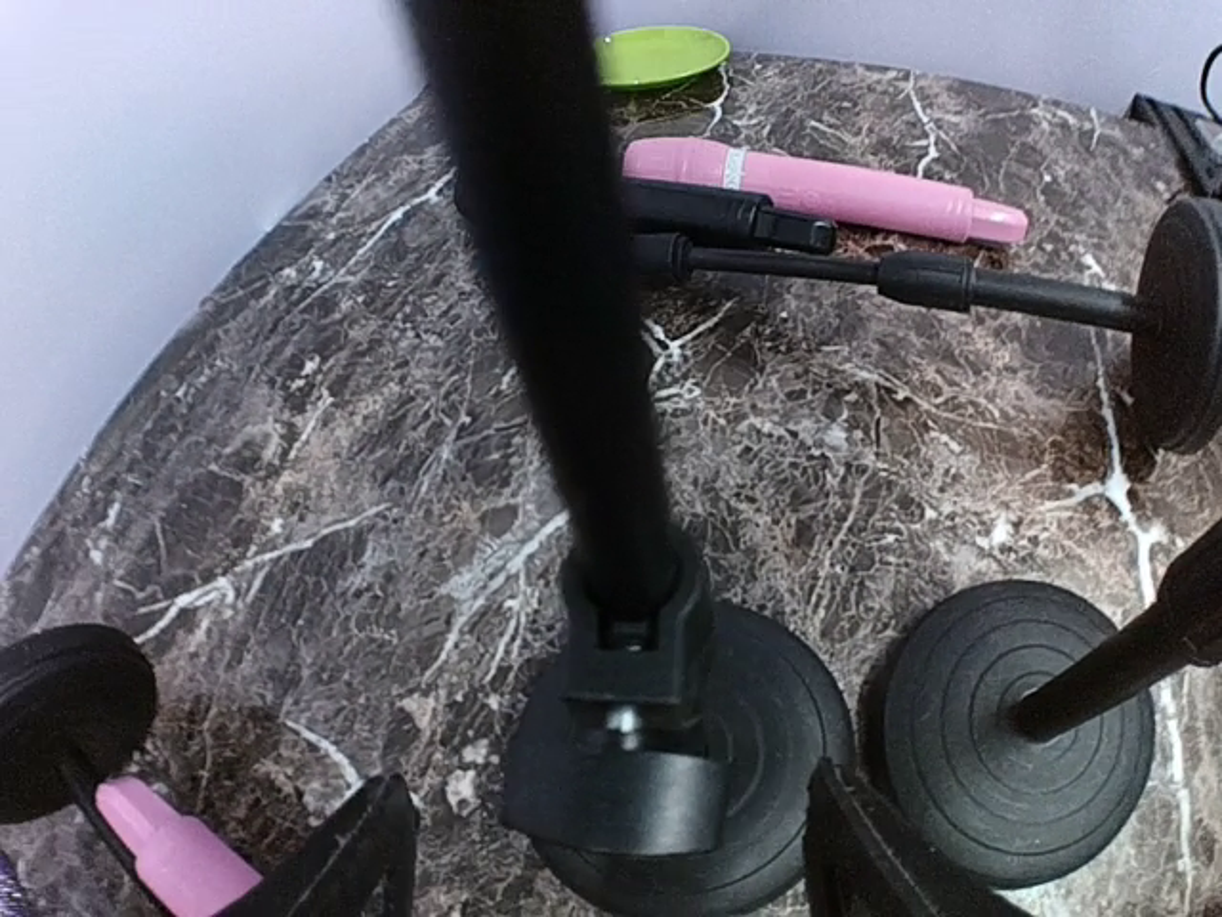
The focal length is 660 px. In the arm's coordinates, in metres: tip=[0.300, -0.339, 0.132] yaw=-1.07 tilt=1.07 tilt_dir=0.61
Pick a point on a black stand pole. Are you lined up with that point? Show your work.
Black stand pole: pixel (1012, 707)
Going straight down, the gripper lands at: (610, 808)
Gap right in the image ≈ 0.112 m
Gap up in the image ≈ 0.025 m
Image right, in the arm's axes = (cos(yaw), sin(yaw)) = (cos(-1.07), sin(-1.07)) = (0.480, -0.877)
Image up, in the arm's axes = (-sin(yaw), cos(yaw)) = (0.877, 0.480)
Move = gap right × image right + gap up × image up = 0.112 × (0.480, -0.877) + 0.025 × (0.877, 0.480) = (0.076, -0.086) m
Goal = tip + move = (0.300, -0.339) + (0.076, -0.086) = (0.376, -0.425) m
Length of the move = √(0.076² + (-0.086)²) = 0.115 m
Lined up (within 0.02 m)? 0.115 ≥ 0.02, so no
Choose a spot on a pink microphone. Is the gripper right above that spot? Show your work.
Pink microphone: pixel (860, 195)
Going straight down, the gripper lands at: (610, 808)
Gap right in the image ≈ 0.128 m
Gap up in the image ≈ 0.292 m
Image right, in the arm's axes = (cos(yaw), sin(yaw)) = (cos(-1.07), sin(-1.07)) = (0.480, -0.877)
Image up, in the arm's axes = (-sin(yaw), cos(yaw)) = (0.877, 0.480)
Move = gap right × image right + gap up × image up = 0.128 × (0.480, -0.877) + 0.292 × (0.877, 0.480) = (0.318, 0.028) m
Goal = tip + move = (0.300, -0.339) + (0.318, 0.028) = (0.618, -0.311) m
Length of the move = √(0.318² + 0.028²) = 0.319 m
Lined up (within 0.02 m)? 0.319 ≥ 0.02, so no
